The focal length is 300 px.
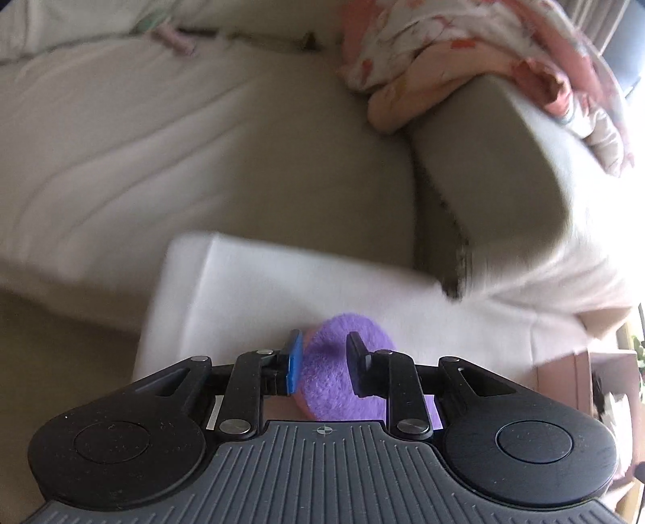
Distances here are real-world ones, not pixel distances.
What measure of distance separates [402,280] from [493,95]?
0.239 meters

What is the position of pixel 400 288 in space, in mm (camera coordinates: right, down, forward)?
(62, 19, 236)

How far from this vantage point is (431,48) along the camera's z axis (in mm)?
309

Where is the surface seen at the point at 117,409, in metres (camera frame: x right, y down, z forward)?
(-0.053, 0.037, 0.057)

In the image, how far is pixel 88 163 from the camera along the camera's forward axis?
284 mm

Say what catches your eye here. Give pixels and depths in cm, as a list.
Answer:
- purple sponge (338, 378): 14.7 cm
- pink floral blanket (463, 53): 28.4 cm
- sofa (202, 141): 33.8 cm

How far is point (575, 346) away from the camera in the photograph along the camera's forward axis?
0.871ft

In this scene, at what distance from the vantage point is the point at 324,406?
0.466 feet

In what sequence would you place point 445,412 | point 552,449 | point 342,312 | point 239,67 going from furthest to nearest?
point 239,67 → point 342,312 → point 445,412 → point 552,449

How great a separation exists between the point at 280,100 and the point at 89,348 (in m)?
0.424

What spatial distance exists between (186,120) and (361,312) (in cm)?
34.1

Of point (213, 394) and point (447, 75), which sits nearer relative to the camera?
point (213, 394)

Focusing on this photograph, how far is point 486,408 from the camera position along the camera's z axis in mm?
62

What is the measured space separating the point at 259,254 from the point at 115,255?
18.2 cm

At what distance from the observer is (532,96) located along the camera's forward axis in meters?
0.238

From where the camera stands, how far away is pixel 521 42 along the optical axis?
0.794 ft

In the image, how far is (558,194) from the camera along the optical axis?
0.174 meters

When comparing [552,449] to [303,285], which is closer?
[552,449]
